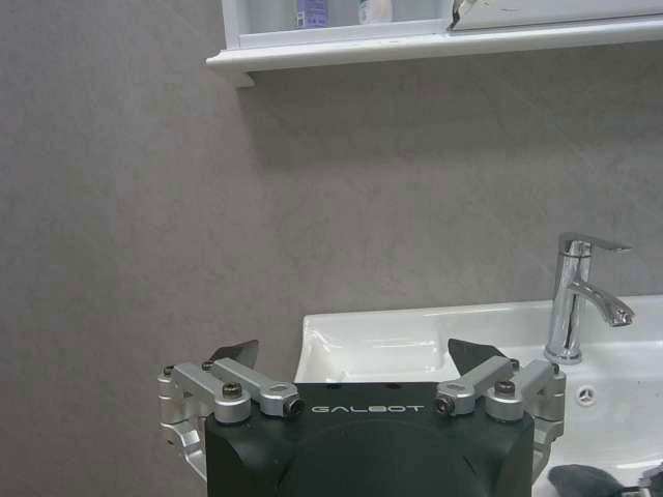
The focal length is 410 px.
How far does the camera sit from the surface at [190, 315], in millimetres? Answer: 685 millimetres, roughly.
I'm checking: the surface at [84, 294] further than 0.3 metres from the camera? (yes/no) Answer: Yes.
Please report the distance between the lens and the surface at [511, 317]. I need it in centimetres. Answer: Looks like 64.4 centimetres.
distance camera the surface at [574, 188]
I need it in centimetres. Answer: The camera is 62.0 centimetres from the surface at [574, 188].
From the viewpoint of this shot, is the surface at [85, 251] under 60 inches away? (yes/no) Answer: Yes.
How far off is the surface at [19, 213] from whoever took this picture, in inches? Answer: 25.9 inches from the camera.
